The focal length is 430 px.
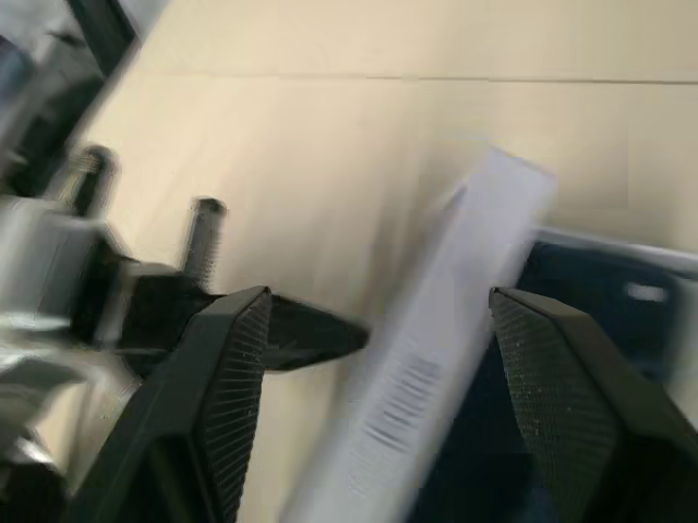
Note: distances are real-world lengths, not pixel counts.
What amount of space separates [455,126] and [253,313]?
0.224 m

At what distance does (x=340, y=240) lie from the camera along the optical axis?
281 mm

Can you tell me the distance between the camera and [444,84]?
288 mm

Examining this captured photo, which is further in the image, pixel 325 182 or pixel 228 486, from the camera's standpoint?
pixel 325 182

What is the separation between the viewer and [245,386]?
2.95 inches

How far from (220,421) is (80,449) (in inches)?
14.47

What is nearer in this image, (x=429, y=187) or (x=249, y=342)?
(x=249, y=342)

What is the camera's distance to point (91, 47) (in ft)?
2.491

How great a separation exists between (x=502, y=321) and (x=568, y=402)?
3.1 centimetres

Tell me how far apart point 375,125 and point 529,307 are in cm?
24.7

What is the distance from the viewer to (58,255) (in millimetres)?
132

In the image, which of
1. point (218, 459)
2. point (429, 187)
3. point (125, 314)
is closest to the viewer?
point (218, 459)

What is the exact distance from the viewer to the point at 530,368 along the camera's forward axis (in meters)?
0.081

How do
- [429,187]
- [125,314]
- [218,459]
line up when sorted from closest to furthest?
1. [218,459]
2. [125,314]
3. [429,187]

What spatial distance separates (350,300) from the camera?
25.8 centimetres

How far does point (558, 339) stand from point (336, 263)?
0.208 metres

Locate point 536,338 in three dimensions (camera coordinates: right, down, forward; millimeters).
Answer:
(36, 14, 80)

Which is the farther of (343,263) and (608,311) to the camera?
(343,263)

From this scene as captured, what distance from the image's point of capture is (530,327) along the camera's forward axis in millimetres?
83

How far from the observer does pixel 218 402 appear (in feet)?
0.208

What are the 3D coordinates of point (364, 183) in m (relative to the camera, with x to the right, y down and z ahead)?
(0.015, -0.052, 0.290)

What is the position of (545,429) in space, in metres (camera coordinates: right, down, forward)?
(0.035, 0.029, 0.074)

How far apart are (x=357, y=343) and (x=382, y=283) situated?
0.077 m
